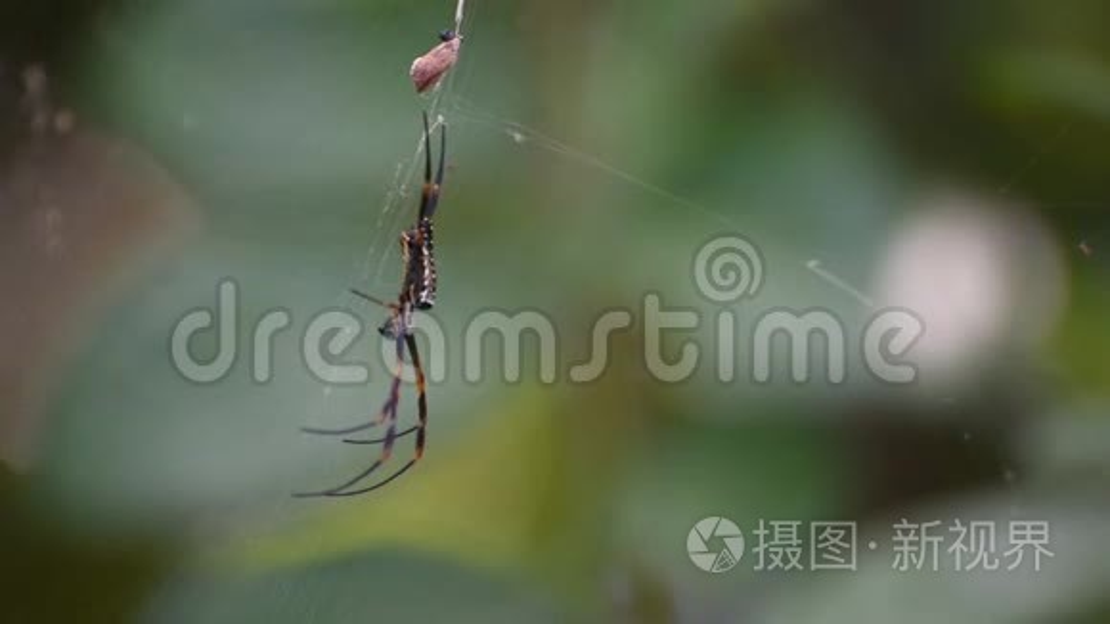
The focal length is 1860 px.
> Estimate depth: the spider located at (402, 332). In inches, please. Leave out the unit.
22.5
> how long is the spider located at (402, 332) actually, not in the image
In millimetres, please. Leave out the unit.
110
